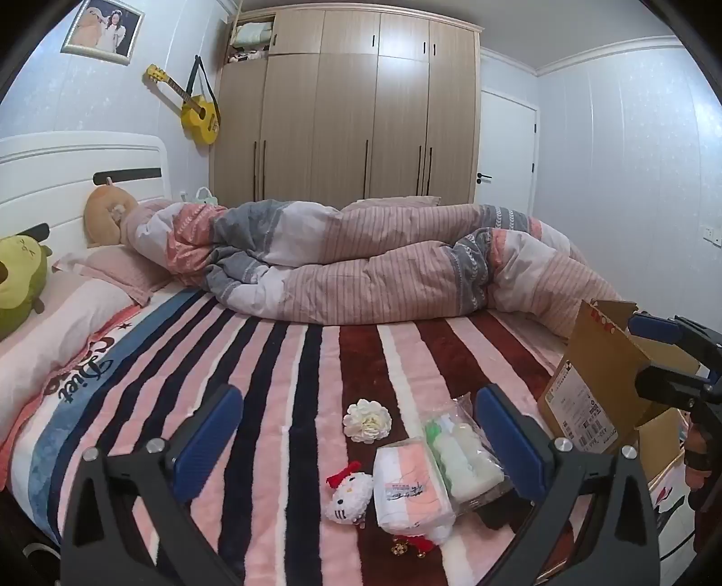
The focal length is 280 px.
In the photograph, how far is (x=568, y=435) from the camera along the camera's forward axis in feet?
0.825

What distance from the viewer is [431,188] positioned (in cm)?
200.8

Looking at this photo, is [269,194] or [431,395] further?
[269,194]

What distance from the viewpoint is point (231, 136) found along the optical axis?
1716 millimetres

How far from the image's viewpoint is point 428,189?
2.011 m

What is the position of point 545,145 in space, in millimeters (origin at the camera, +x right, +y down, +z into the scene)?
(2004, -1726, 2116)

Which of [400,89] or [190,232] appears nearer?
[190,232]

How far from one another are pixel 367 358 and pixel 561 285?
1.334ft

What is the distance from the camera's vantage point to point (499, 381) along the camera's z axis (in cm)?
38.7

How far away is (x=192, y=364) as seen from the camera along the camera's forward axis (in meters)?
0.402

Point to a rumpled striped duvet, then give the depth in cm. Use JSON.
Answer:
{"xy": [384, 261], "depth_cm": 58.8}

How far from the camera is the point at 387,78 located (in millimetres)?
1594

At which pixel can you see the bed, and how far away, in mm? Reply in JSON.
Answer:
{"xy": [280, 361], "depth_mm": 440}

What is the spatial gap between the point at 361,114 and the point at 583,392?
2159 mm

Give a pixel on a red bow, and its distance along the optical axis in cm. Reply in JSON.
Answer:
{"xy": [343, 475], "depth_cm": 23.4}

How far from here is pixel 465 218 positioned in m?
0.628

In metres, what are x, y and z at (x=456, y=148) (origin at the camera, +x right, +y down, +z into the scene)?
(0.769, -1.249, 1.869)

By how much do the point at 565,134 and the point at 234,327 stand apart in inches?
123.02

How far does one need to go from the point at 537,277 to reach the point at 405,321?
0.974 feet

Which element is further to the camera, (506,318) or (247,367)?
(506,318)

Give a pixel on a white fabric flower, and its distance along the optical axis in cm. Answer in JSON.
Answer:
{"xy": [368, 420], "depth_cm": 29.9}
